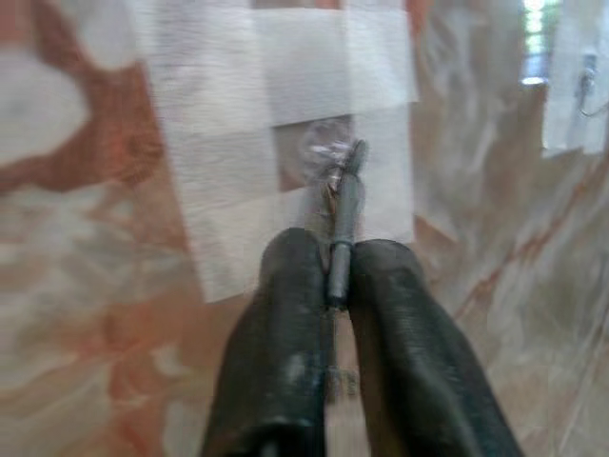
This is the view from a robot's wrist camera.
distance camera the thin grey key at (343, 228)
11.6 cm

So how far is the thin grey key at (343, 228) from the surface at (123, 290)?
6.8 cm

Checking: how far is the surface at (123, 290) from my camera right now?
11.4 cm

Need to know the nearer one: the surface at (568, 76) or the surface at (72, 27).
the surface at (72, 27)

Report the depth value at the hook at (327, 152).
14.0 cm

